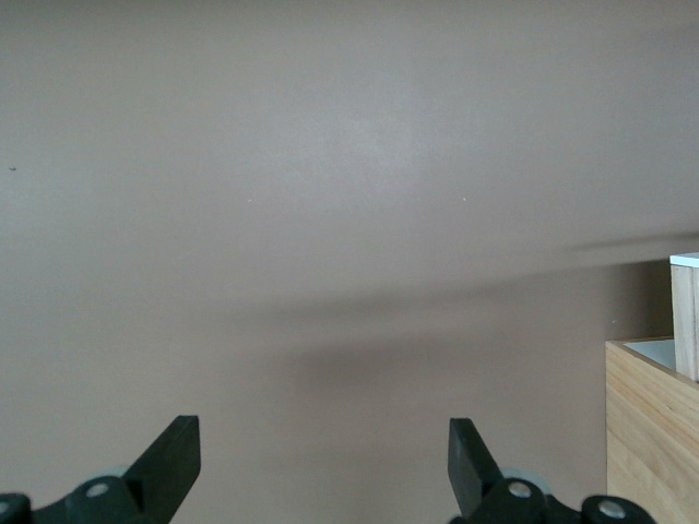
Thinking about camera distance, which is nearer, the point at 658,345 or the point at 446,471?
the point at 658,345

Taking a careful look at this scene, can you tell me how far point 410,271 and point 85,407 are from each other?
49.5cm

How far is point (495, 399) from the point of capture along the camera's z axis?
0.573 m

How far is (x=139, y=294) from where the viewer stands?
22.41 inches

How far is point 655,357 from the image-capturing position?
19.27 inches

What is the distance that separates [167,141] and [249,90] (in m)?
0.124

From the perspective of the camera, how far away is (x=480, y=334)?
0.562m

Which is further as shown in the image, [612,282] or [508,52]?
[612,282]

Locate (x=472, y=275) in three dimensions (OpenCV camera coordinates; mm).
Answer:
(156, 12, 552)

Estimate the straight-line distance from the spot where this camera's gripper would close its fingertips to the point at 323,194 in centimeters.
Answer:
41.0

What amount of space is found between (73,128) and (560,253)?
2.130ft

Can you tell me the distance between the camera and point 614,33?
19.92 inches

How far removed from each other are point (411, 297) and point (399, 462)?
0.236 m

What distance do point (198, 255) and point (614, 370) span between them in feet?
1.853

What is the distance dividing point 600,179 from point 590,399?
293mm

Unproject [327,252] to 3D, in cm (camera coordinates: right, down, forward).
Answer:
(-3.4, -1.8, 55.3)

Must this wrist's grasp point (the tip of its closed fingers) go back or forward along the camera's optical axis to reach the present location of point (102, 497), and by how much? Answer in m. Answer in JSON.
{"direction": "back", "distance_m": 0.063}

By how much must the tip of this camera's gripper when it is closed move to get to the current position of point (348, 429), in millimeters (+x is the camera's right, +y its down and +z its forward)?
(5, 164, 422)

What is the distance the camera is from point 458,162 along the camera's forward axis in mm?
532

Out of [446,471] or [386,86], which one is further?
[446,471]

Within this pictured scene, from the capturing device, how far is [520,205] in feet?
1.763

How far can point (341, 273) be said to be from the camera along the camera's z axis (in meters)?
0.556

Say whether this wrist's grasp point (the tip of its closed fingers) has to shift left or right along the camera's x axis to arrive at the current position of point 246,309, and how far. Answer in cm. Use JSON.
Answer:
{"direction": "left", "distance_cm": 13.2}

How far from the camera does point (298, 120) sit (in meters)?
0.531

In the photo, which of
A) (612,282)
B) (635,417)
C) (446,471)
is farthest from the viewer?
(446,471)

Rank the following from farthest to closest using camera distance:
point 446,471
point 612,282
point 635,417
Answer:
point 446,471, point 612,282, point 635,417

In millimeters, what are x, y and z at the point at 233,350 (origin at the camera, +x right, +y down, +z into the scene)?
(-163, 115, 576)
